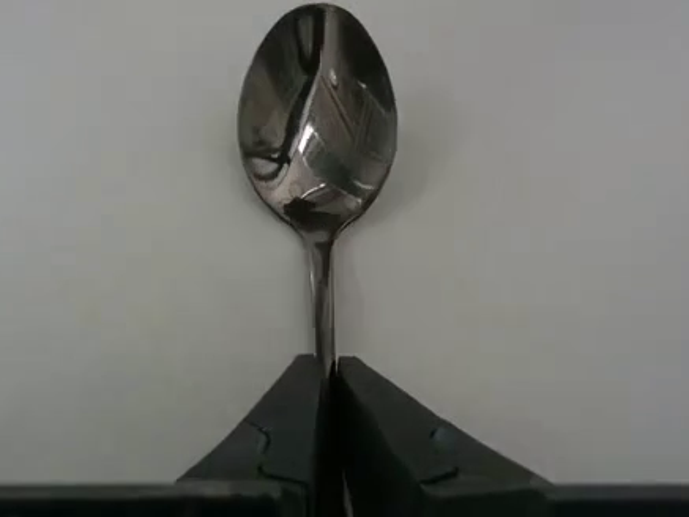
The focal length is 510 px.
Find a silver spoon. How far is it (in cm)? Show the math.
Location: (319, 109)
Edges: (241, 157), (376, 198)
Apparent span = √((376 − 241)² + (198 − 157)²) = 141 px
Actual span ≈ 3.2 cm
Depth = focal length × actual span / apparent span = 510 × 3.2 / 141 = 11.6 cm
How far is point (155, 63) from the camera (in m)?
0.137
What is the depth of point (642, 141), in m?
0.138
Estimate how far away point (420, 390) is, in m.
0.110
